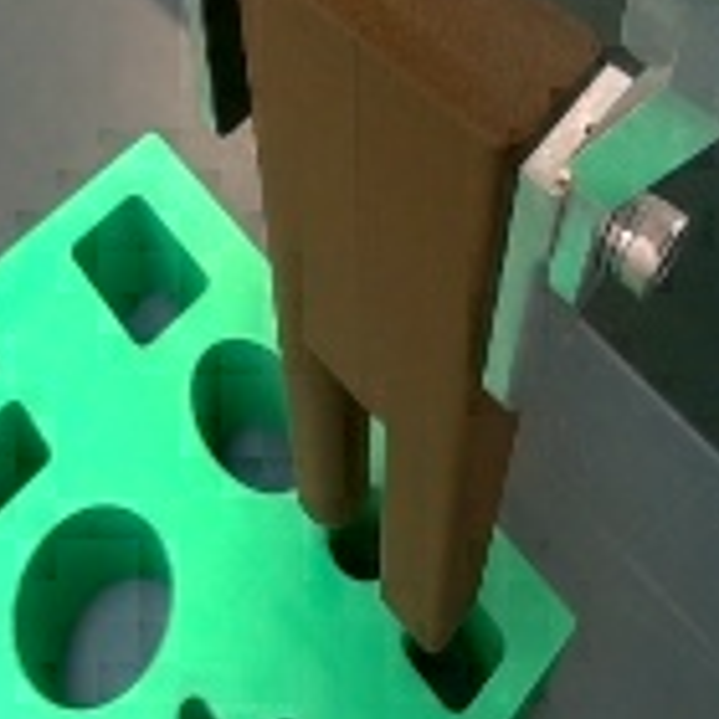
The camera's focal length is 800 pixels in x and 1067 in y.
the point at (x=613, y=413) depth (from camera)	34.4 cm
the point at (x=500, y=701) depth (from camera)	24.5 cm
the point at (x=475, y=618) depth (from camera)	26.7 cm
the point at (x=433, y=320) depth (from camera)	14.0 cm
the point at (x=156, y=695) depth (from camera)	24.5 cm
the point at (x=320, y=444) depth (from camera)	21.3 cm
